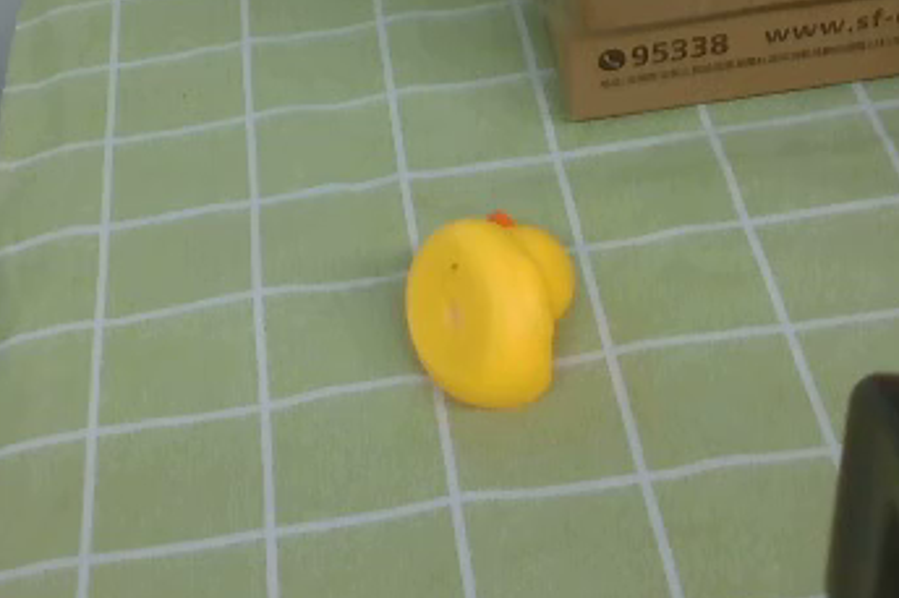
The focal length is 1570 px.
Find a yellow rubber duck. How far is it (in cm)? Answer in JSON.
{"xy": [492, 283], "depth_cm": 41.3}
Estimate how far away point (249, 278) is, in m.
0.468
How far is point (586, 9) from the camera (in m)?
0.462
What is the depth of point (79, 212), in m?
0.499
